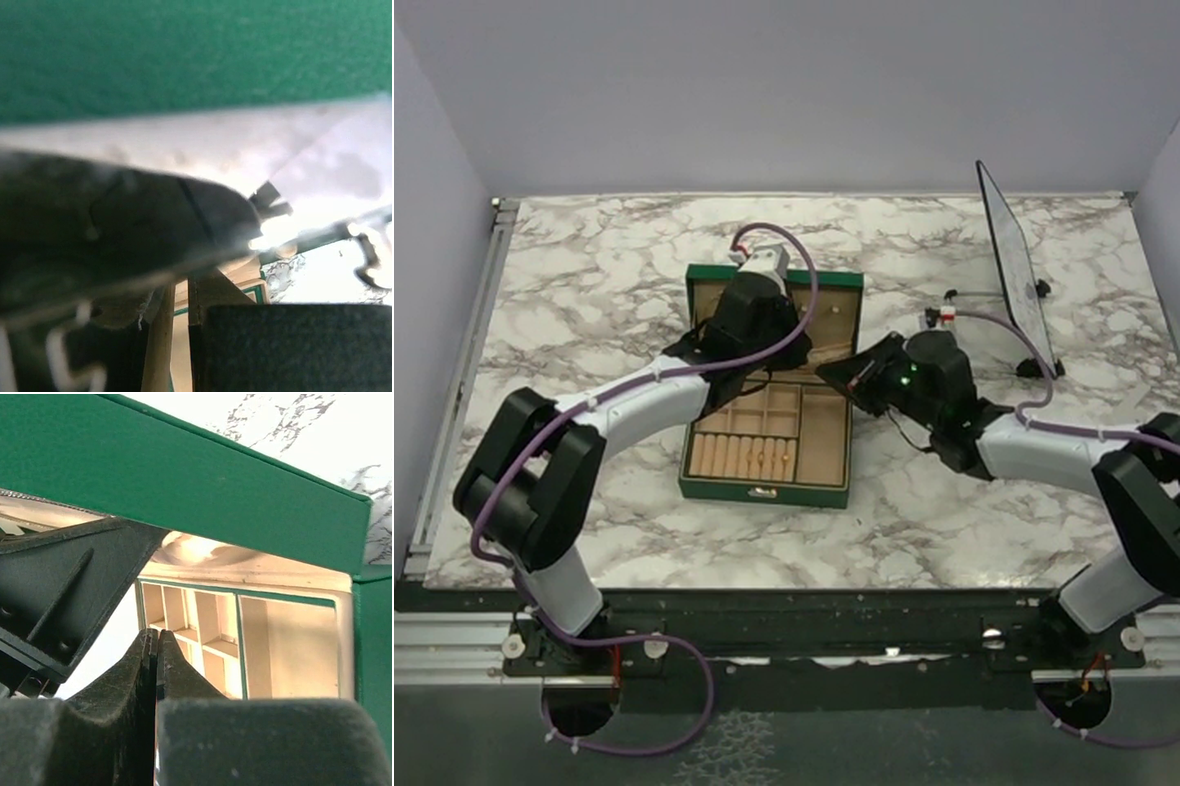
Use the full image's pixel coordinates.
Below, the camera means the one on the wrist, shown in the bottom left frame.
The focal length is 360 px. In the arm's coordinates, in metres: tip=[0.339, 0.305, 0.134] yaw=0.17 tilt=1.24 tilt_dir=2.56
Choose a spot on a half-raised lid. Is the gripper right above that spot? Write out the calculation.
Half-raised lid: at (150, 467)
Spot straight below the gripper: (292, 618)
Gap right in the picture: about 0.048 m (as if seen from straight overhead; perspective puts the point's pixel left of the landing spot)
Gap up in the picture: about 0.059 m
Picture right, in the arm's axes = (cos(yaw), sin(yaw)) = (cos(0.17), sin(0.17)) = (0.986, 0.169)
Picture up, in the arm's axes = (-sin(yaw), cos(yaw)) = (-0.169, 0.986)
Move = gap right * picture right + gap up * picture up = 0.048 * (0.986, 0.169) + 0.059 * (-0.169, 0.986) = (0.037, 0.066) m
Target = tip + move = (0.339, 0.305) + (0.037, 0.066) = (0.376, 0.371) m
Distance to move = sqrt(0.037^2 + 0.066^2) = 0.076 m
Lined up (within 0.02 m)? 0.076 >= 0.02, so no
